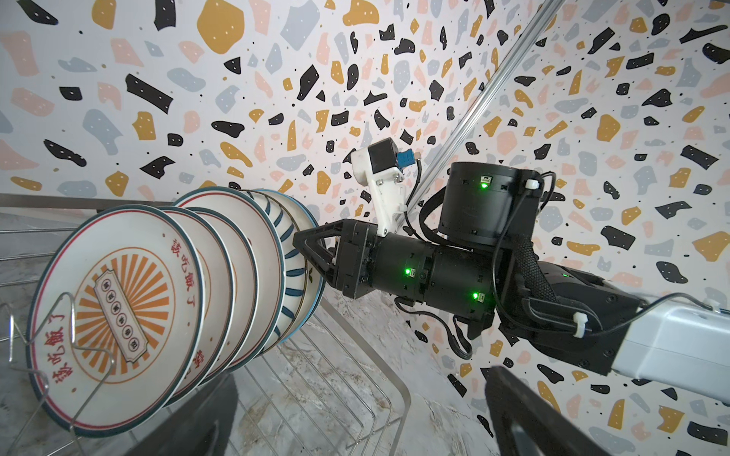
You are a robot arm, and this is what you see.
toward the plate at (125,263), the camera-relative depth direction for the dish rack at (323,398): closer
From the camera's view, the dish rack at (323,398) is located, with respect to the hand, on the left.
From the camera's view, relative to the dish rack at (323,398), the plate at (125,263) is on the left.
